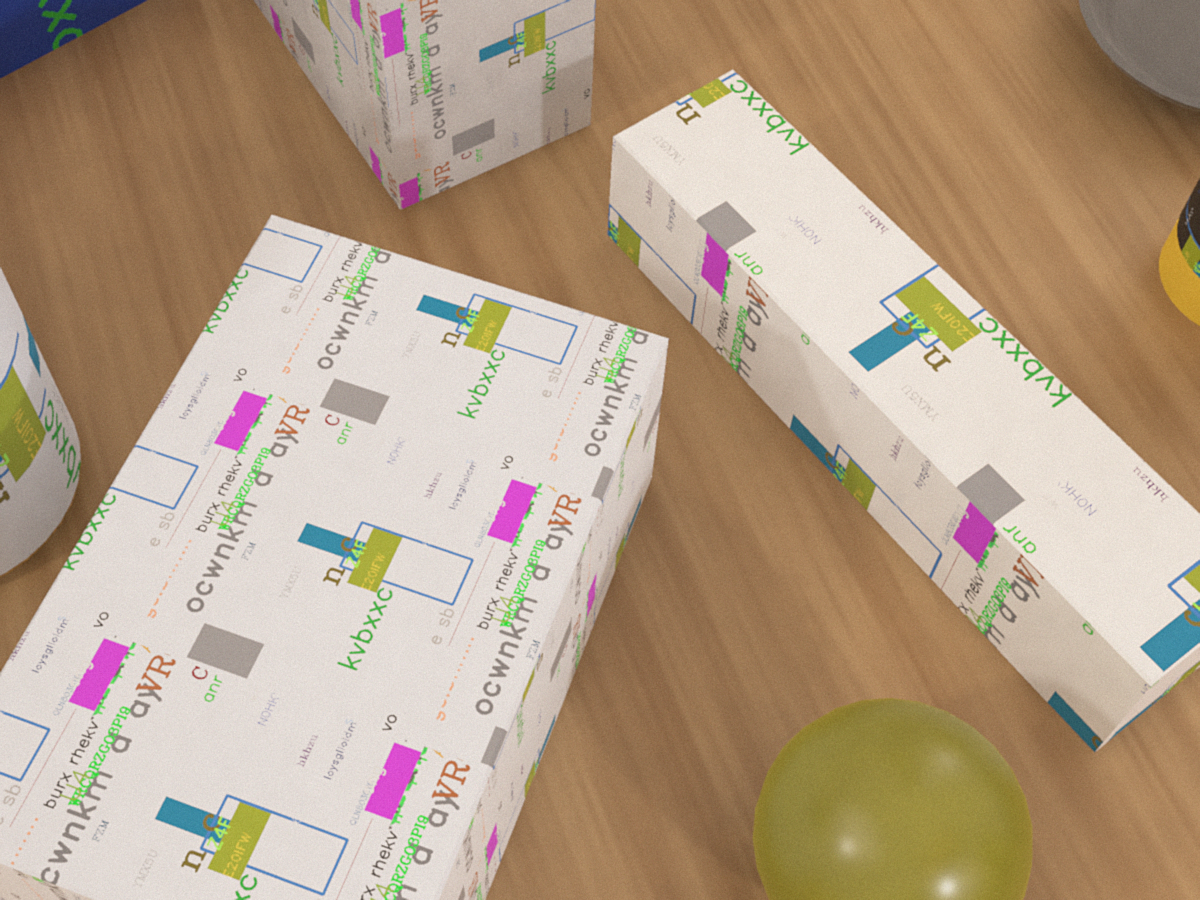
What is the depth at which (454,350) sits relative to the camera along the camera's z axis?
35.2 centimetres

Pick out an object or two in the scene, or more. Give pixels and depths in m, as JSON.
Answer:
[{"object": "ball", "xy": [892, 810], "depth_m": 0.310}]

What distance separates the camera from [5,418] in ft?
1.16

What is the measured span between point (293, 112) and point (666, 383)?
13.9cm

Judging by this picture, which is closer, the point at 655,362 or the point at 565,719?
the point at 655,362

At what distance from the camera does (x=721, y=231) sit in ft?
1.31

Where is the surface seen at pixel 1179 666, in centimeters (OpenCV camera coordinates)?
(12.5, 4.7, 35.1)

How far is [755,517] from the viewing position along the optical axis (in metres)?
0.41

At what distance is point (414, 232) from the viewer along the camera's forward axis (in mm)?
448

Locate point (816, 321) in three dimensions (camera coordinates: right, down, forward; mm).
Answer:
(51, -30, 386)

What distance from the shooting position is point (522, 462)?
0.34m

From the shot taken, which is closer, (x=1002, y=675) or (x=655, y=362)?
(x=655, y=362)

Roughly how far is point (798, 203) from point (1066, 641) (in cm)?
12.5

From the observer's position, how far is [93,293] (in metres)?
0.43

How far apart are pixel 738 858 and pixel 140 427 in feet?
0.60

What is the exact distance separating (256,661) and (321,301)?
85 millimetres

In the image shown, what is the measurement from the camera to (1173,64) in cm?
48.4
